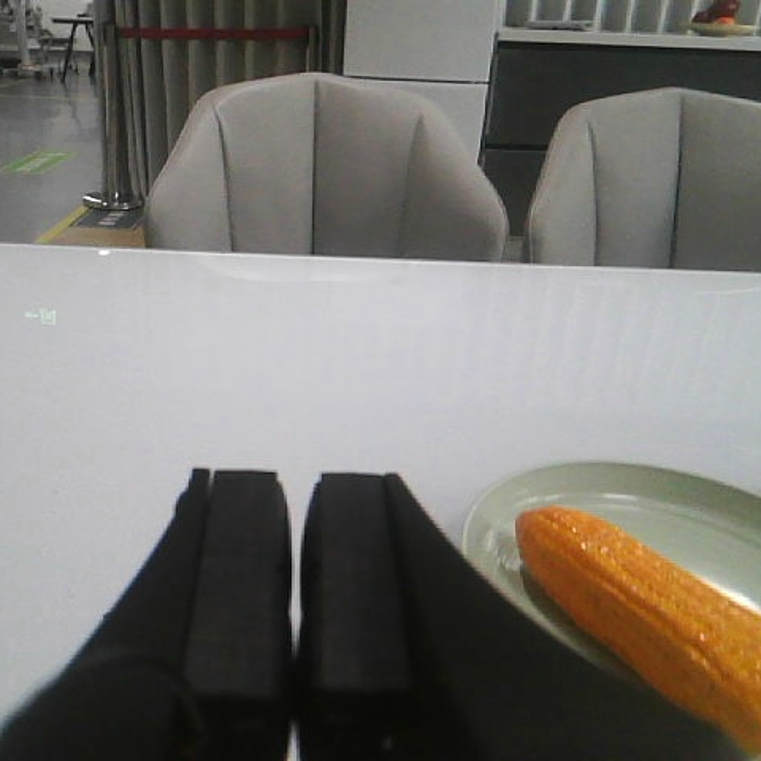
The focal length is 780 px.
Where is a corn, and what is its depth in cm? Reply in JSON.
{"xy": [706, 650], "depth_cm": 29.3}
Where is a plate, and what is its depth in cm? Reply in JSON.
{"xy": [728, 535], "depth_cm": 41.1}
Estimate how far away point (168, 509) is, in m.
0.43
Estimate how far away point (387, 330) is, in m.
0.68
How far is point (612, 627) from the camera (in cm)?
32.2
